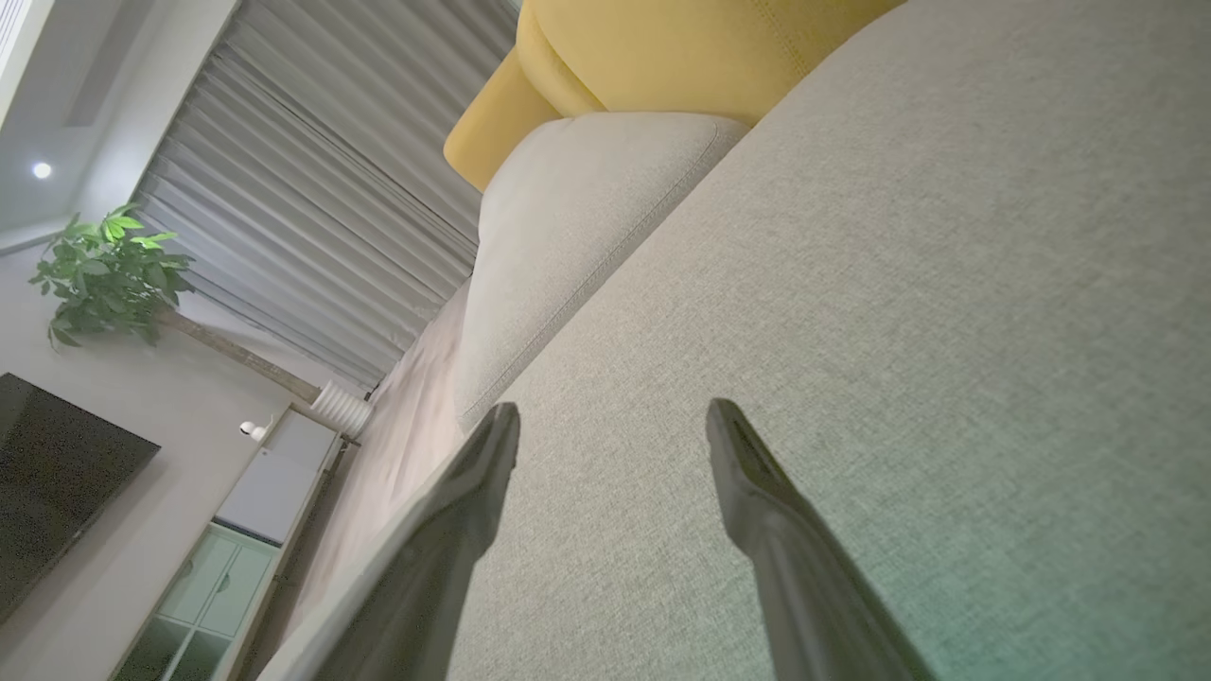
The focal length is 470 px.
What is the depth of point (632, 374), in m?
0.272
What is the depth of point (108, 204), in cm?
297.6
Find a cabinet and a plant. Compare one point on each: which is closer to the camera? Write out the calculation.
Cabinet: pixel (247, 529), depth: about 209.2 cm
Plant: pixel (103, 273), depth: about 240.9 cm
Comparison: 209.2 < 240.9
Closer: cabinet
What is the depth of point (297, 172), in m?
3.151
